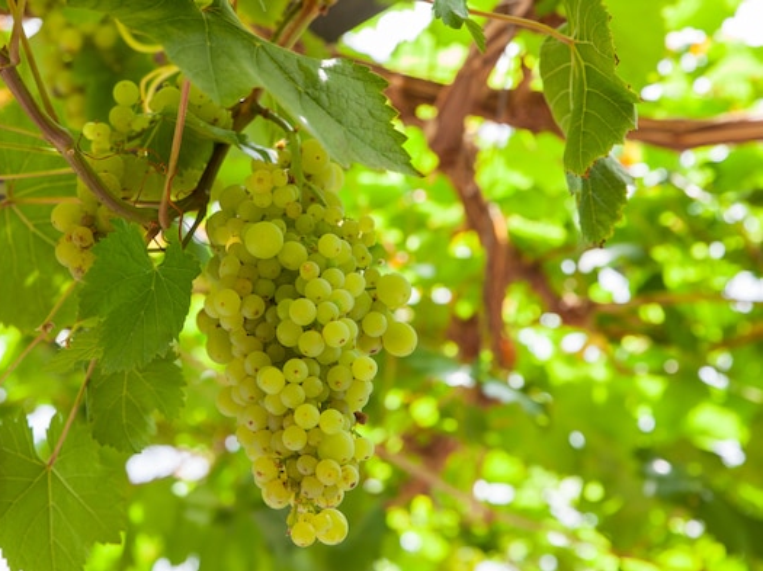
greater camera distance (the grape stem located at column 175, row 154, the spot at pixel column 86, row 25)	The spot at pixel column 86, row 25
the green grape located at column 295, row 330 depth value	658 millimetres
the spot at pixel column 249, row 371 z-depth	671 millimetres
